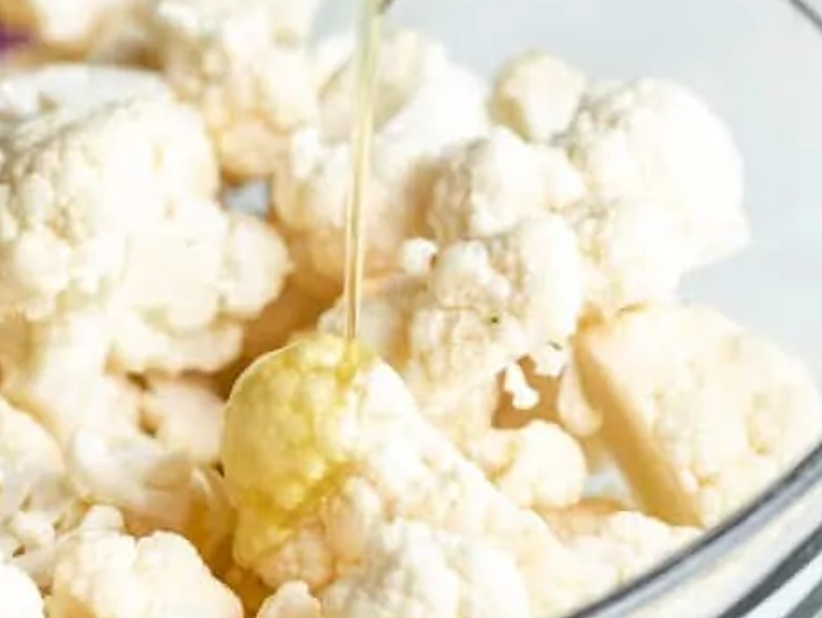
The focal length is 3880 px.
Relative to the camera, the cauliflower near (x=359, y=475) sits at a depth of 42.4 cm.
